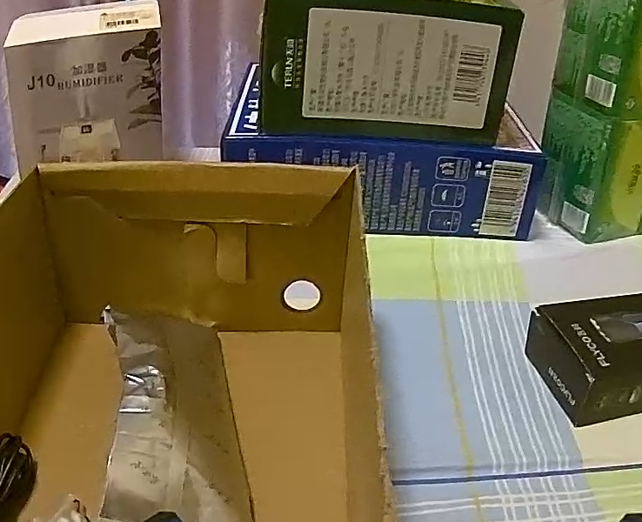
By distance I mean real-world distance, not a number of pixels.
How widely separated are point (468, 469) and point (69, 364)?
27.3cm

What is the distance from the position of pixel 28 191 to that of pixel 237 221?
137mm

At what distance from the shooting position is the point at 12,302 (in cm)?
36.7

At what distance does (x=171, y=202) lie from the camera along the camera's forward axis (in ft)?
1.323

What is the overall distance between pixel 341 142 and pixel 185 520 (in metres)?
0.341

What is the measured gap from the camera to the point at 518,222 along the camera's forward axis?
57.9 centimetres

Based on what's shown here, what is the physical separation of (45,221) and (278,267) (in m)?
0.162

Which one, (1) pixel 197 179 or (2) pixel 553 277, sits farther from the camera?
(2) pixel 553 277

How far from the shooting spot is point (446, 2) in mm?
473

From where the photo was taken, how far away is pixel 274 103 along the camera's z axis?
1.700 ft

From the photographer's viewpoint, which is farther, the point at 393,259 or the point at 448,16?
the point at 393,259

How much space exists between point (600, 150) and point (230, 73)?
3.706 ft

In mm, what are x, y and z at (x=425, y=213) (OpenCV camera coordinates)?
(92, -43, 573)

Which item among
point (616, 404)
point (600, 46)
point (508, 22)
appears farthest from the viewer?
point (600, 46)

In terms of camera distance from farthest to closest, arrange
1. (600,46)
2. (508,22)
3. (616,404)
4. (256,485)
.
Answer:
(600,46), (508,22), (616,404), (256,485)

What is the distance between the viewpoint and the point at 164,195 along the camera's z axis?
40.1 centimetres

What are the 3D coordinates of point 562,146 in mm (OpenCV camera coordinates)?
(230, -117, 598)

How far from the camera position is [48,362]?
16.45 inches

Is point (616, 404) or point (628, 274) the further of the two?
point (628, 274)

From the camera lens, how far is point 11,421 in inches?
14.10

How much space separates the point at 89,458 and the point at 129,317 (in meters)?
0.088

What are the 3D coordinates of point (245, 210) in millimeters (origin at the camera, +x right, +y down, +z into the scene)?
(-47, -32, 403)

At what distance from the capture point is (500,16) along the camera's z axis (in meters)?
0.476
